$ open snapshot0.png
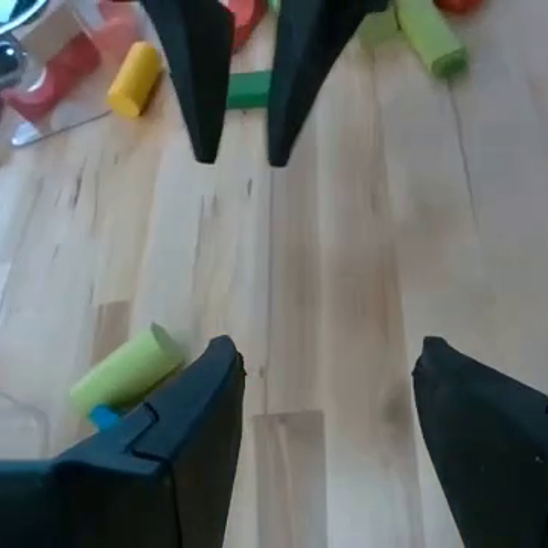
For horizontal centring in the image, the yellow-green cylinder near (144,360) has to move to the right.
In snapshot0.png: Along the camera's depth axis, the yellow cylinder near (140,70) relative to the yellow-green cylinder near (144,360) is farther.
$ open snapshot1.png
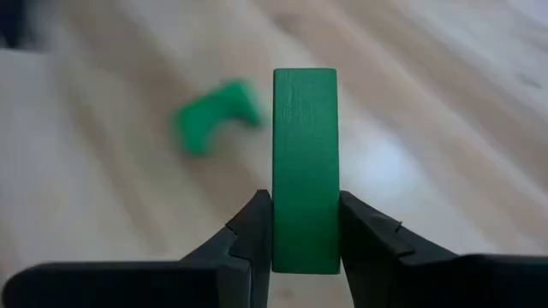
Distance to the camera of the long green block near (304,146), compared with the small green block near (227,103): closer.
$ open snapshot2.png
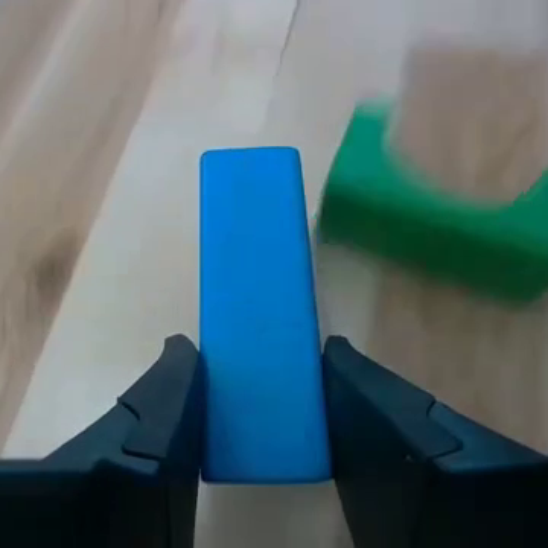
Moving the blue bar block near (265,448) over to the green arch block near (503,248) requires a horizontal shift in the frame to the right.
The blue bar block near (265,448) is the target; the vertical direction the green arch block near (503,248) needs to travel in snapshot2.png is down.
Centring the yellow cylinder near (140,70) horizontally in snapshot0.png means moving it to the right.
